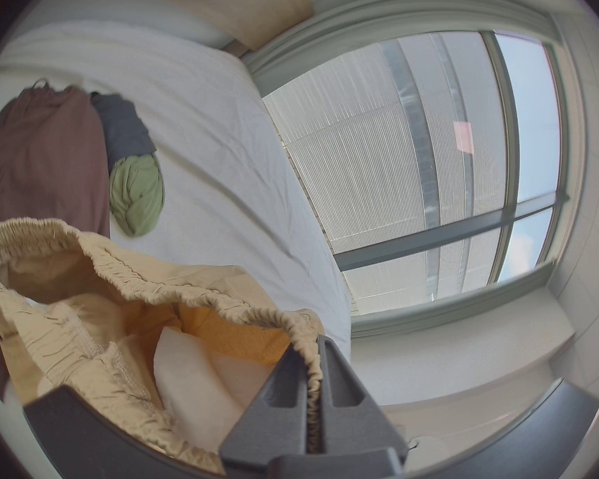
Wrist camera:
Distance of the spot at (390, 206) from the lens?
about 123.5 cm
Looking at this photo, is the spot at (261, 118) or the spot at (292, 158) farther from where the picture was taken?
the spot at (292, 158)
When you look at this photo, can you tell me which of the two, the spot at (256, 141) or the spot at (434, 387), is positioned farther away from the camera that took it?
the spot at (434, 387)
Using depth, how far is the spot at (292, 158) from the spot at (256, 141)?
about 50.2 cm
